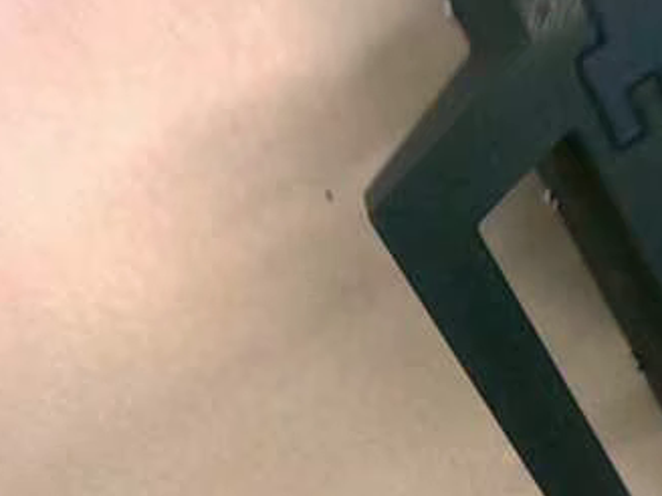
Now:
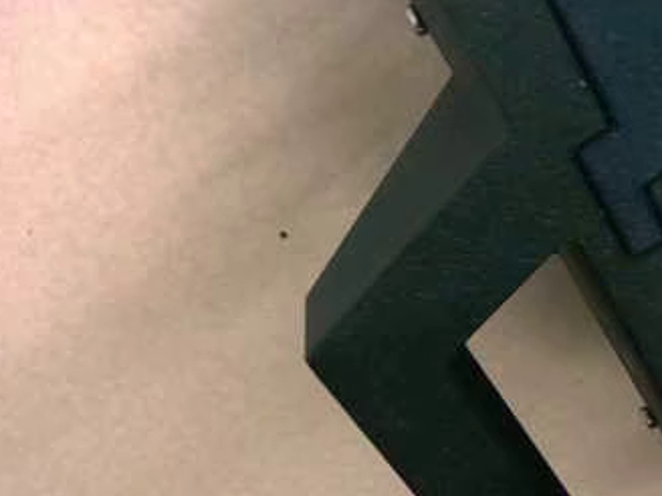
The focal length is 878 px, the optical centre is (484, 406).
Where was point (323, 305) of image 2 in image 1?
[389, 175]
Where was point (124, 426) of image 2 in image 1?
[179, 363]
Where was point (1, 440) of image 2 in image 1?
[72, 371]
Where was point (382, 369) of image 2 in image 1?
[424, 229]
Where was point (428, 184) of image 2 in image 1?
[464, 89]
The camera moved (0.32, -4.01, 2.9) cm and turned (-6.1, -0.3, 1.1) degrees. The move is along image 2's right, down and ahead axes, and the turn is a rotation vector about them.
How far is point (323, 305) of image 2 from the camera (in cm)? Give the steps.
In image 1: (389, 175)
Lens distortion: small
With the camera's turn undone = (389, 175) rotated by (6.1, 0.3, -1.1) degrees = (385, 74)
Disparity in y = 74 - 305 = -231 px
Pixels from centre = 74 - 406 = -332 px
Depth = (focal length × move down - pixels from centre × move ahead) / disparity = (878 × (-4.01) - (-332) × 2.9) / (-231) = (-3520.78 - (-962.8)) / (-231) = -2557.98 / (-231) = 11.1 cm
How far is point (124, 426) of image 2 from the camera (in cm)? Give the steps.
In image 1: (179, 363)
Lens distortion: small
With the camera's turn undone = (179, 363) rotated by (6.1, 0.3, -1.1) degrees = (179, 275)
Disparity in y = 275 - 426 = -151 px
Pixels from centre = 275 - 406 = -131 px
Depth = (focal length × move down - pixels from centre × move ahead) / disparity = (878 × (-4.01) - (-131) × 2.9) / (-151) = (-3520.78 - (-379.9)) / (-151) = -3140.88 / (-151) = 20.8 cm
